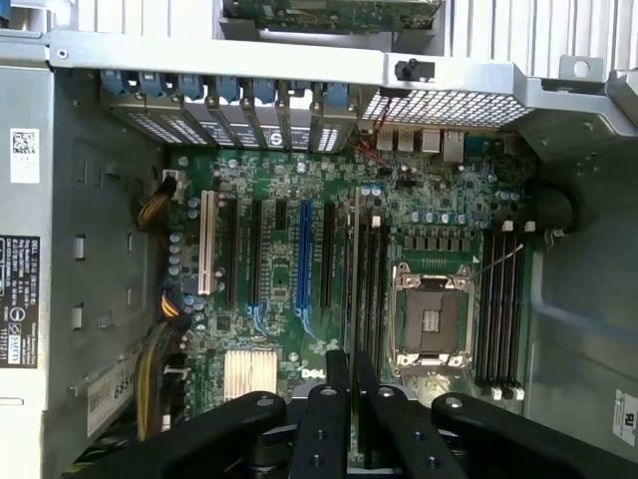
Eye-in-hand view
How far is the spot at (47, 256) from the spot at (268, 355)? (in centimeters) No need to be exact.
20
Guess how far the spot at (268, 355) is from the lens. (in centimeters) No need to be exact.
34
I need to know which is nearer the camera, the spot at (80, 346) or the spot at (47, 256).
spot at (47, 256)
